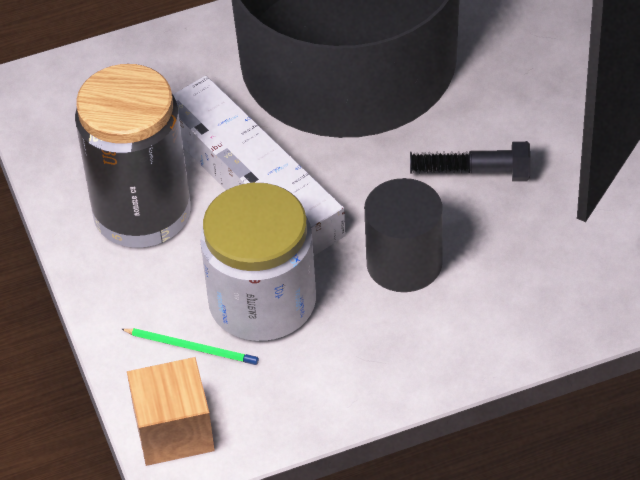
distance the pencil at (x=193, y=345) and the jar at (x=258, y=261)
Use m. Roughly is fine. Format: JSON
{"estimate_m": 0.1}
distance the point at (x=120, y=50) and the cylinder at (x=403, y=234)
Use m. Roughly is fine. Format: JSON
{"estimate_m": 0.4}
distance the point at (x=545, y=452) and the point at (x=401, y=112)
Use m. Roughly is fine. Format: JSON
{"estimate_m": 0.8}
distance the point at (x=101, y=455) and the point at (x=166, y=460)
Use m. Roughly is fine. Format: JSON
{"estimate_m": 0.9}
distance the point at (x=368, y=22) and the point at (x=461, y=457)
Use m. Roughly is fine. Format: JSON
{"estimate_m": 0.7}
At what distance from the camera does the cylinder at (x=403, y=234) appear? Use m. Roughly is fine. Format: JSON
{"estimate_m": 1.8}
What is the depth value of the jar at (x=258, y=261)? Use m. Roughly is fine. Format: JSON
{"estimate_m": 1.8}
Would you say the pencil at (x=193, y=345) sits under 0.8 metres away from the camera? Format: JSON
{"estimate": false}
